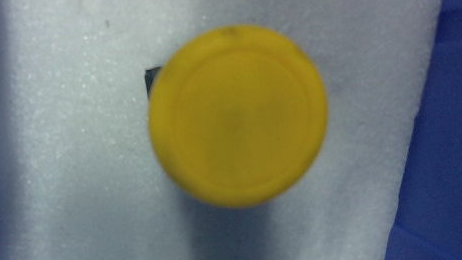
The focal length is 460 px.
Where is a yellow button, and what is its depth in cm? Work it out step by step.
Position in the image: (237, 113)
Edges: (174, 179), (302, 51)
Apparent span = √((302 - 174)² + (179 - 51)²) = 181 px
Actual span ≈ 3.7 cm
Distance = focal length × actual span / apparent span = 460 × 3.7 / 181 = 9.4 cm
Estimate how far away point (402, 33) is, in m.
0.17
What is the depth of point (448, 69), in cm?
16.4
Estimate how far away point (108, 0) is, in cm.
16.0
